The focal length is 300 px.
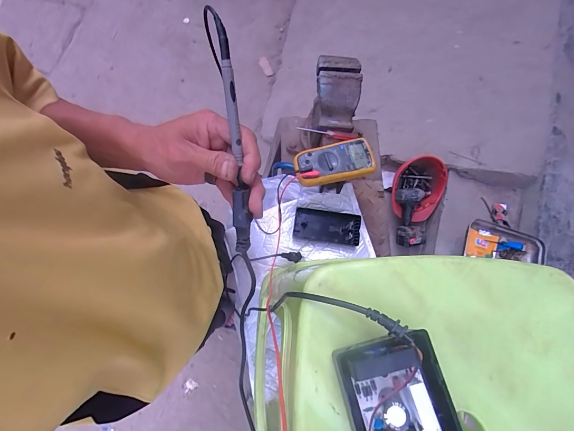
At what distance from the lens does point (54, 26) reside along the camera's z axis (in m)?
1.65

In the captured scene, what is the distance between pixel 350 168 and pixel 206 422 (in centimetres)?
122.5

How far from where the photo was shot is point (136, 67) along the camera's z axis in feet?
5.44

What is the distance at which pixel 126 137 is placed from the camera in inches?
12.45

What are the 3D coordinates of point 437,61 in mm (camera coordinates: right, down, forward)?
(689, -704, 1368)

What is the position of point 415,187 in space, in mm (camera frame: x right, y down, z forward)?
(540, -116, 1256)

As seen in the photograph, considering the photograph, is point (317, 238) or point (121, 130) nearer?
point (121, 130)

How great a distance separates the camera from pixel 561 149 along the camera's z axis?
115.7 centimetres

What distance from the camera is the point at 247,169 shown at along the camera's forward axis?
28.4 cm

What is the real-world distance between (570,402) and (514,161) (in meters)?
1.21

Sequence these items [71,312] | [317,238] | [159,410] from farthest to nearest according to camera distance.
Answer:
[159,410]
[317,238]
[71,312]

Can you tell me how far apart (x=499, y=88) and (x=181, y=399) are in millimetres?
1884

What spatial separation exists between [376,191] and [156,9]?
5.483ft

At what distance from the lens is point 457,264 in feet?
0.96

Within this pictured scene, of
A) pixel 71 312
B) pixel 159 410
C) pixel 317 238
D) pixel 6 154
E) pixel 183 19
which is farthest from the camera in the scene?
pixel 183 19

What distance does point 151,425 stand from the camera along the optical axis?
1.24 m

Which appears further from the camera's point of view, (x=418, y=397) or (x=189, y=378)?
(x=189, y=378)

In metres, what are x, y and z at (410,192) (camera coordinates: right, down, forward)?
(0.498, -0.092, 1.204)

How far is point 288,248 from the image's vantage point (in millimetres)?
745

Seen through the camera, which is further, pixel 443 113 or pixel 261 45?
pixel 261 45

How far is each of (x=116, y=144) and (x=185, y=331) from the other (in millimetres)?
260

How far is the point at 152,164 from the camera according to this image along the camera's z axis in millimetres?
302

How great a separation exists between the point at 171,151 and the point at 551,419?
0.41 meters
